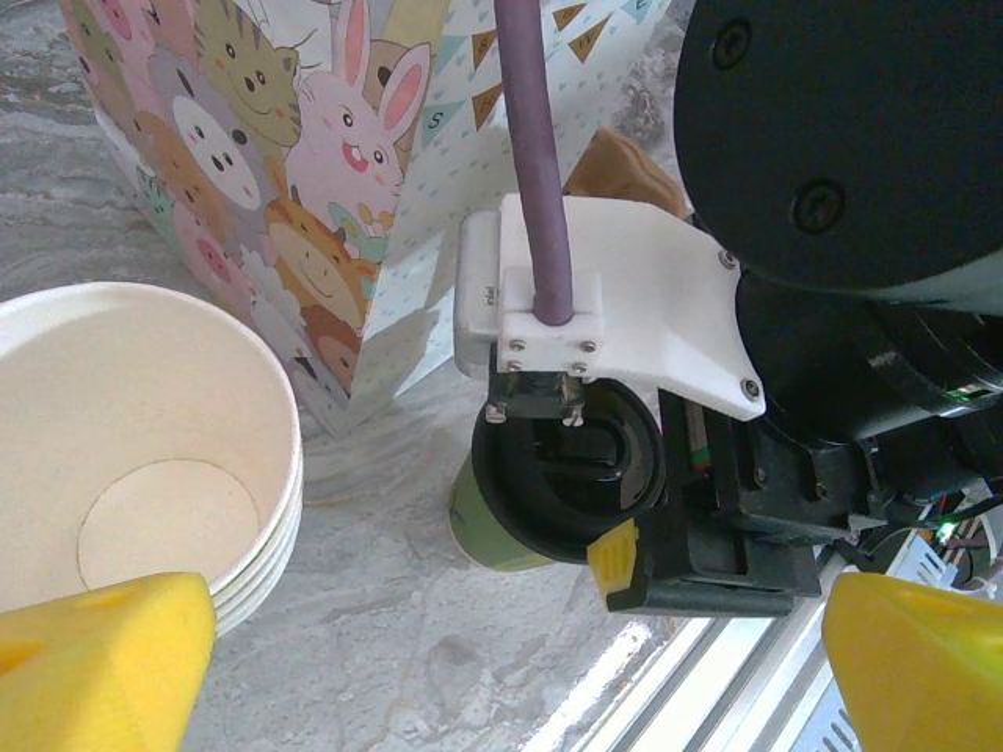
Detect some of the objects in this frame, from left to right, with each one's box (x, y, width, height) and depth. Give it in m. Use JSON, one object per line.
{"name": "white paper cup", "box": [0, 284, 301, 329], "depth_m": 0.216}
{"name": "cartoon animal gift bag", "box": [60, 0, 611, 432], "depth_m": 0.195}
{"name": "brown object", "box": [265, 199, 114, 132], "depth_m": 0.237}
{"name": "brown object", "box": [301, 306, 61, 89], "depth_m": 0.267}
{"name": "brown object", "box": [472, 83, 31, 49], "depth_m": 0.174}
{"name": "brown object", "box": [472, 30, 25, 40], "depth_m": 0.150}
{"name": "brown object", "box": [569, 14, 42, 49], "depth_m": 0.193}

